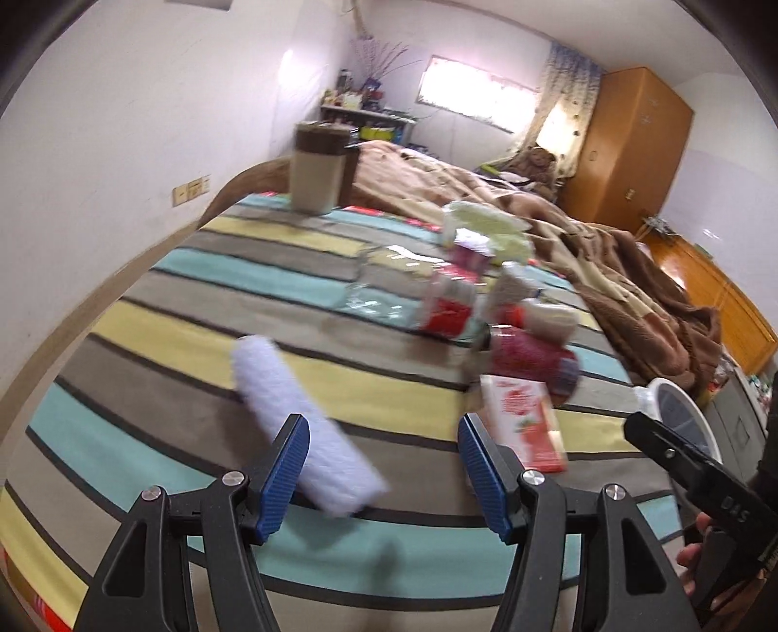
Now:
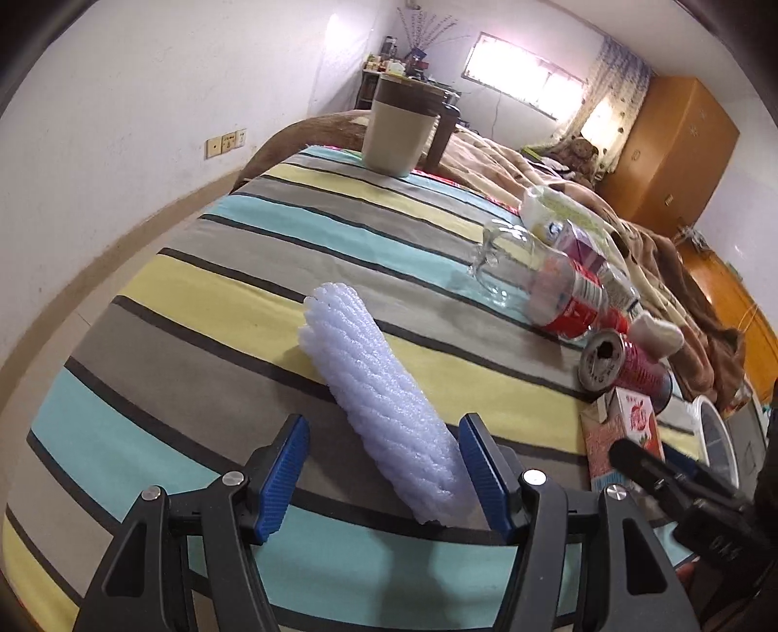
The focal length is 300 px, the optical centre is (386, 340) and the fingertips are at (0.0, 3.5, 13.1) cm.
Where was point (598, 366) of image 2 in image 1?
[480, 358]
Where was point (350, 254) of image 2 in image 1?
[254, 289]
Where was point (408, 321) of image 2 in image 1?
[289, 337]
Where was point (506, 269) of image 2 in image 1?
[385, 282]
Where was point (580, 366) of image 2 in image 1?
[468, 361]
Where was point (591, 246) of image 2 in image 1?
[476, 247]
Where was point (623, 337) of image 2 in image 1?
[501, 328]
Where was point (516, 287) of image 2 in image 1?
[398, 297]
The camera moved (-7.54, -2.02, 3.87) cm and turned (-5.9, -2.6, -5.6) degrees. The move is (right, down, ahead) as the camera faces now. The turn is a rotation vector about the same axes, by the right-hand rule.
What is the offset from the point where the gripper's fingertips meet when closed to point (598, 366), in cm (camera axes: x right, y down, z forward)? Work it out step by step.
Match in image 1: (480, 358)
Lens distortion: too large to triangulate
Depth by eye ≈ 17.9 cm
Right of the camera ≈ 15.6 cm
Down from the camera ≈ 1.9 cm
Offset = (right, down, depth) - fingertips = (15.6, 1.9, 17.9) - (0.0, 3.5, 13.1) = (15.6, -1.6, 4.8) cm
Would the fingertips close on that exact spot? no
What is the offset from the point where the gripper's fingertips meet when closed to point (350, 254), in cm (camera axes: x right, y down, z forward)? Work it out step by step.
Match in image 1: (254, 289)
Lens distortion: too large to triangulate
Depth by eye ≈ 21.0 cm
Right of the camera ≈ -2.6 cm
Down from the camera ≈ -6.3 cm
Offset = (right, down, depth) - fingertips = (-2.6, -6.3, 21.0) - (0.0, 3.5, 13.1) = (-2.6, -9.8, 7.9) cm
Would the fingertips close on that exact spot? no
